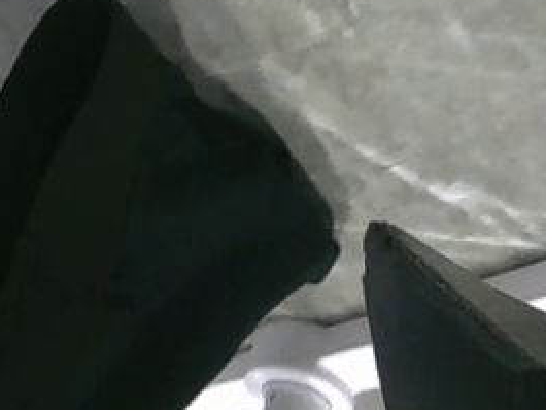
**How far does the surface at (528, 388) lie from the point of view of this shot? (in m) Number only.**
0.081

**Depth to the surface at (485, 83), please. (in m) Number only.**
0.269

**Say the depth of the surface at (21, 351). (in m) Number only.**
0.197

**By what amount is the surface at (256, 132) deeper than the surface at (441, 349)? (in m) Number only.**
0.198

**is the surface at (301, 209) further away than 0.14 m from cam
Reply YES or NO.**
YES

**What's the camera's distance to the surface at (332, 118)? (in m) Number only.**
0.298

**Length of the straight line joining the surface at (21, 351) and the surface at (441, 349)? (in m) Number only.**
0.123

